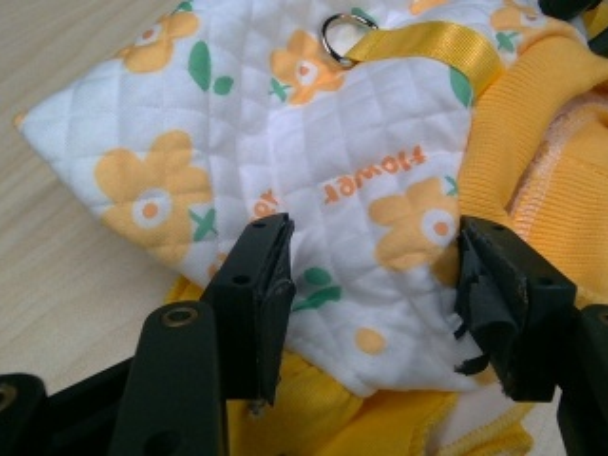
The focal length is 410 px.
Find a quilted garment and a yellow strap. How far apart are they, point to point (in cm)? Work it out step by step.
Quilted garment: pixel (217, 130), depth ≈ 10.9 cm
Yellow strap: pixel (445, 42), depth ≈ 12.2 cm
Offset across the image ≈ 7.0 cm
Depth offset = 12.2 - 10.9 = 1.3 cm
Total distance = sqrt(offset across the image^2 + depth offset^2) = sqrt(7.0^2 + 1.3^2) = 7.1 cm
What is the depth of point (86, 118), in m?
0.100
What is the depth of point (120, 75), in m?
0.099
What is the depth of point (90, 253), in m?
0.128
